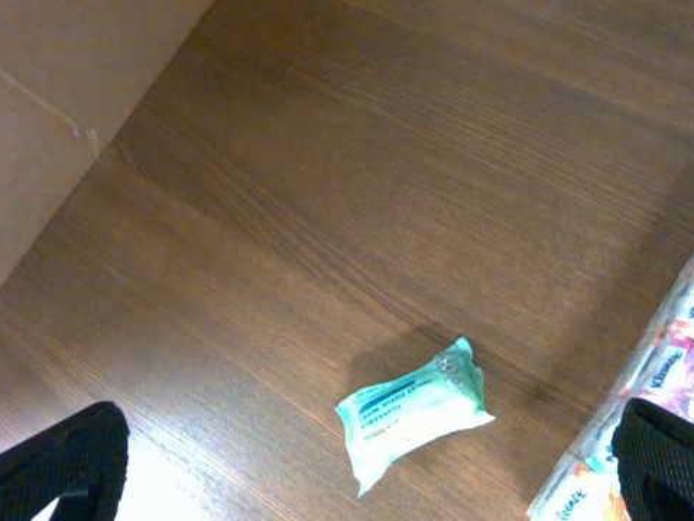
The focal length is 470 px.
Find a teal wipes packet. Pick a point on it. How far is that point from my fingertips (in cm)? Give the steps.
Where the fingertips would meet: at (385, 428), depth ≈ 9.5 cm
Teal wipes packet: at (399, 413), depth ≈ 34.5 cm
Ahead = object depth - fingertip depth = 34.5 - 9.5 = 25.0 cm
Right of the fingertips ≈ 0.8 cm
Down from the fingertips ≈ 7.7 cm
Total distance = √(ahead² + right² + down²) = √(25.0² + 0.8² + 7.7²) = 26.2 cm
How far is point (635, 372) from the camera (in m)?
0.326
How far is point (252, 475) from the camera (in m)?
0.391
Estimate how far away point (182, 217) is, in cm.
47.7
